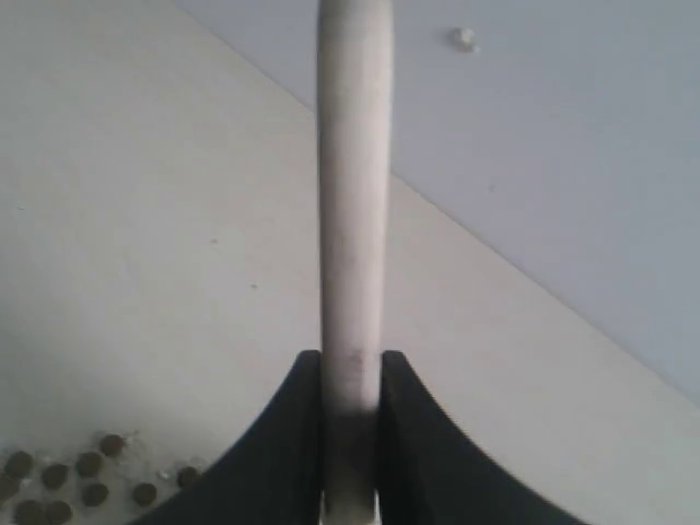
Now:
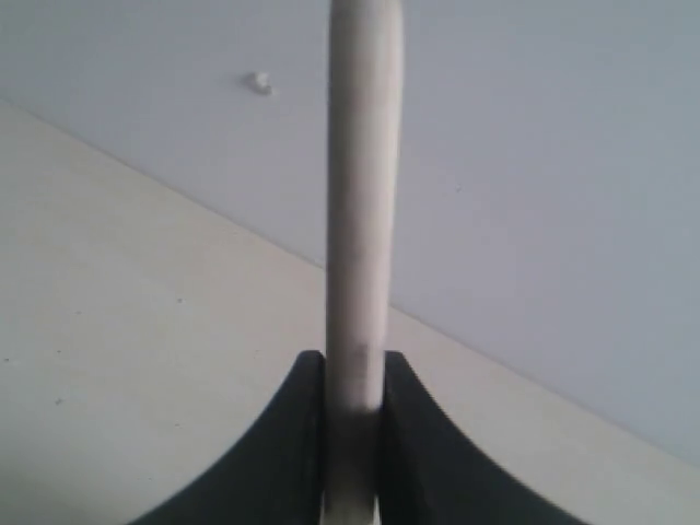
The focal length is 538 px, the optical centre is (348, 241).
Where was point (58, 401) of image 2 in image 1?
[255, 284]
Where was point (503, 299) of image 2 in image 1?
[691, 304]
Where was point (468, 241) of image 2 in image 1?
[664, 232]
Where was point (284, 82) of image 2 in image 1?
[493, 39]
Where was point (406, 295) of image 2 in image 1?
[574, 282]
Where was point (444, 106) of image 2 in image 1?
[670, 78]
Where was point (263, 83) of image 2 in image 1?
[467, 40]
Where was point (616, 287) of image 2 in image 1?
out of view
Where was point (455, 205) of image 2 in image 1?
[658, 189]
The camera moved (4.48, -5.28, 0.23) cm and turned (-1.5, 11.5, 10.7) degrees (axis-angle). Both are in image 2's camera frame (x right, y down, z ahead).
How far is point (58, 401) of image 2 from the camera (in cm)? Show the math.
Same point in image 1: (255, 284)
Lens distortion: small
Without the rotation = (255, 284) rotated by (1.5, -11.5, -10.7) degrees = (148, 300)
Parallax in y = 300 - 401 = -101 px
Pixels from centre = 300 - 241 = 59 px
Depth = (focal length × move down - pixels from centre × move ahead) / parallax = (538 × (-5.28) - 59 × 0.23) / (-101) = (-2840.64 - 13.57) / (-101) = -2854.21 / (-101) = 28.3 cm
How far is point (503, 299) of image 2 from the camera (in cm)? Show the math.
Same point in image 1: (691, 304)
Lens distortion: small
Without the rotation = (691, 304) rotated by (1.5, -11.5, -10.7) degrees = (559, 235)
Parallax in y = 235 - 299 = -64 px
Pixels from centre = 235 - 241 = -6 px
Depth = (focal length × move down - pixels from centre × move ahead) / parallax = (538 × (-5.28) - (-6) × 0.23) / (-64) = (-2840.64 - (-1.38)) / (-64) = -2839.26 / (-64) = 44.4 cm
